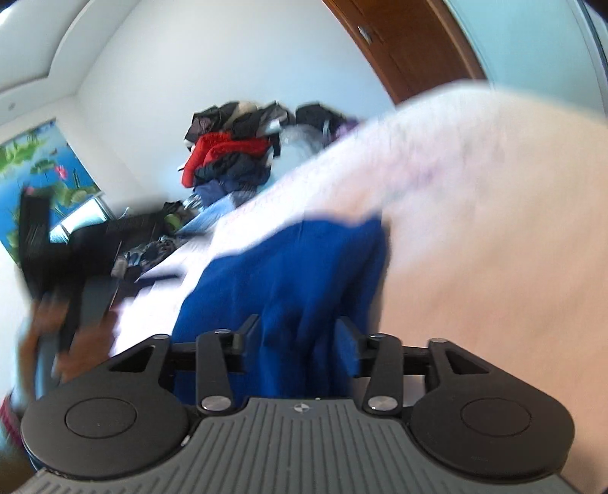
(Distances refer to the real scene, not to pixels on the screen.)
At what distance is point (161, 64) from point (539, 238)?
299.6cm

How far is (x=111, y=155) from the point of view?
2.59m

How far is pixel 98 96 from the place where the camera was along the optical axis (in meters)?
2.22

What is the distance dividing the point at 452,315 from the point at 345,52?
2.37 metres

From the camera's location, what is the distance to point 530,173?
0.17 meters

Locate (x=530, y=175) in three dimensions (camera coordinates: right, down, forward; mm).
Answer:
(186, -63, 166)

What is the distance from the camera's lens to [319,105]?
201.1 cm

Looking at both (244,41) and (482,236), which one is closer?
(482,236)

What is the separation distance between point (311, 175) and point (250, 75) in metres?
2.06

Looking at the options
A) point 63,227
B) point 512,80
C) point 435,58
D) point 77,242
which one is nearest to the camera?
point 77,242

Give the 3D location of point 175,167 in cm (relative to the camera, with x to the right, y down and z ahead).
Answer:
(-129.2, -90.0, 264.4)

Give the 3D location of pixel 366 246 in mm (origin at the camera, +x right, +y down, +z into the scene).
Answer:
(48, -6, 203)

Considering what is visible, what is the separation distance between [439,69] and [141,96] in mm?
2775

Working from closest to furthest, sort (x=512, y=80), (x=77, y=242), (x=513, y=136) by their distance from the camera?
(x=77, y=242) < (x=513, y=136) < (x=512, y=80)

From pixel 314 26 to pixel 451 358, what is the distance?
8.148 feet

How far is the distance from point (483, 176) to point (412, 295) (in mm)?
137

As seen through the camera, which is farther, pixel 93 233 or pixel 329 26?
pixel 329 26

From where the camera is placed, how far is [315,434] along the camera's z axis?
0.05m

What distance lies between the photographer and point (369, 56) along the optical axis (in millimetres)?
1792

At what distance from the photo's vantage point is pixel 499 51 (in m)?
0.66

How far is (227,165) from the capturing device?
176.5 centimetres

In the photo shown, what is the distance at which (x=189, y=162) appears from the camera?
6.202 feet

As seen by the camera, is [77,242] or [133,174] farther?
[133,174]
